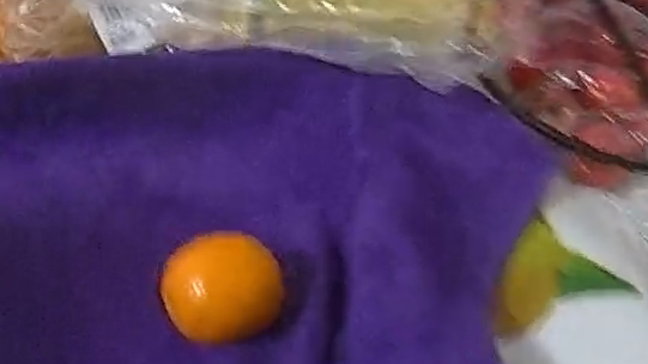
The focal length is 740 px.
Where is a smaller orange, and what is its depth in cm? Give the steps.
Pixel: (222, 285)
Edge pixels: (161, 299), (283, 277)
Size in the image = √((283 - 161)² + (299 - 277)²) = 124 px
Physical size ≈ 3.5 cm
Depth = focal length × physical size / size in the image = 740 × 3.5 / 124 = 20.9 cm
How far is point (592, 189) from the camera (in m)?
0.248
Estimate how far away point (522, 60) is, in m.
0.258
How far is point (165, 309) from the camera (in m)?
0.211
